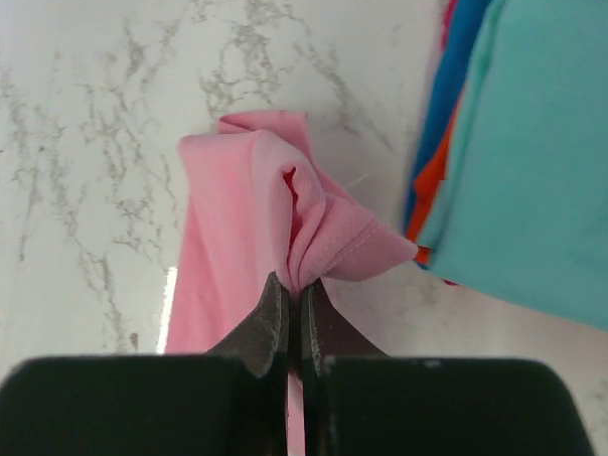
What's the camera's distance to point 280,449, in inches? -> 2.7 inches
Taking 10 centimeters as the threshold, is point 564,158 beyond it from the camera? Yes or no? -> Yes
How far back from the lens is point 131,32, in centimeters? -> 33.4 centimeters
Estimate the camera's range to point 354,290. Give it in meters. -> 0.312 meters
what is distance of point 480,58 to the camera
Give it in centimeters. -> 22.5 centimeters
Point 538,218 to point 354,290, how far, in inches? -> 5.6 inches
